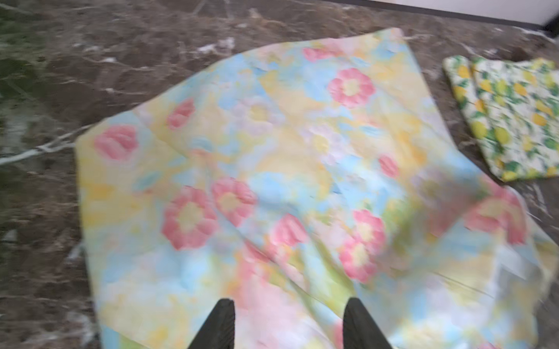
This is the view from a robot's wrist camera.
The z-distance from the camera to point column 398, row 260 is 26.3 cm.
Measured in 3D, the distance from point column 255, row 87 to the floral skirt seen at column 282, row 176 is 10.5 cm.
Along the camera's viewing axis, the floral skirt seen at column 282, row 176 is 25.7 cm out.
